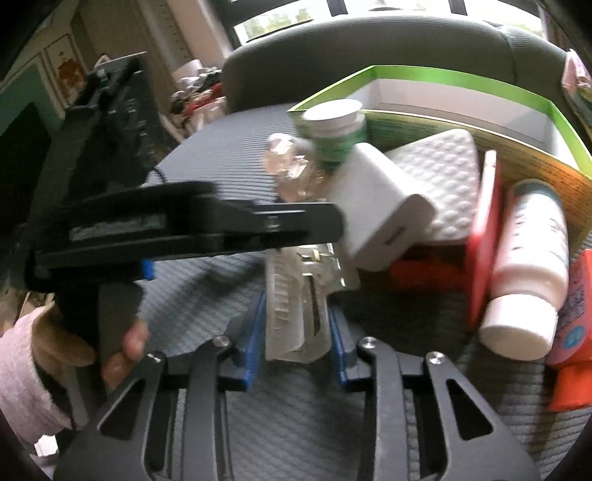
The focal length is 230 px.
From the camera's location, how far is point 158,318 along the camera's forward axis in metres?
0.168

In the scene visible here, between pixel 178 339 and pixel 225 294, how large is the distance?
0.179 ft

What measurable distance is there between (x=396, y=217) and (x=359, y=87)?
0.852ft

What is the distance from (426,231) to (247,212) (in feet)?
0.266

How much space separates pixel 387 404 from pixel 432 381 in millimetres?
19

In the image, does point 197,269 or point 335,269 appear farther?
point 197,269

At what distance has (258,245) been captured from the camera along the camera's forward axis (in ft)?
0.303

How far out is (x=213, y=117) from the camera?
0.621 m

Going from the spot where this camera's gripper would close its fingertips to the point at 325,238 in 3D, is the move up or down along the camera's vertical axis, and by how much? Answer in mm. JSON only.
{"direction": "up", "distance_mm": 38}

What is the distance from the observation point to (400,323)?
114 mm

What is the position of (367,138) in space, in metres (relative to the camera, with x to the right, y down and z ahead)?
(0.055, -0.081, 0.158)

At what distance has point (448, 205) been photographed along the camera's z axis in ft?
0.293

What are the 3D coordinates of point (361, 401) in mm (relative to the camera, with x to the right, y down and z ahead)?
(33, 83, 93)

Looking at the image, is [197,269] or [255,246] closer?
[255,246]

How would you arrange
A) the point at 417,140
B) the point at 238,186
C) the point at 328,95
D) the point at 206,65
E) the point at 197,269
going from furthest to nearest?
the point at 206,65
the point at 238,186
the point at 328,95
the point at 197,269
the point at 417,140

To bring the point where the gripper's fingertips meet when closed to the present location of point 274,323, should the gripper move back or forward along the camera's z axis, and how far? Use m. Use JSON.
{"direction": "back", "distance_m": 0.026}

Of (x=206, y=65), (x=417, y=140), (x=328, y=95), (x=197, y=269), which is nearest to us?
(x=417, y=140)

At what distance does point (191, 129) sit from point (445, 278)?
824mm

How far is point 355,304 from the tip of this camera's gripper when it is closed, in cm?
3.4

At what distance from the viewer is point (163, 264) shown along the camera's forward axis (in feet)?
0.699

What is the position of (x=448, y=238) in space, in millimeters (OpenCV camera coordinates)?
(67, -2, 84)

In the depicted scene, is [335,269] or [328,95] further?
[328,95]

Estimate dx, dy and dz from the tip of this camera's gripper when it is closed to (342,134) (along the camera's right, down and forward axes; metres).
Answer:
(0.028, -0.107, 0.007)

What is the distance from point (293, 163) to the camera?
14.3cm

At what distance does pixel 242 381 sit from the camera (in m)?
0.063

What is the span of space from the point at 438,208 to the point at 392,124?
3.14 inches

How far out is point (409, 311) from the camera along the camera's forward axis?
11.6cm
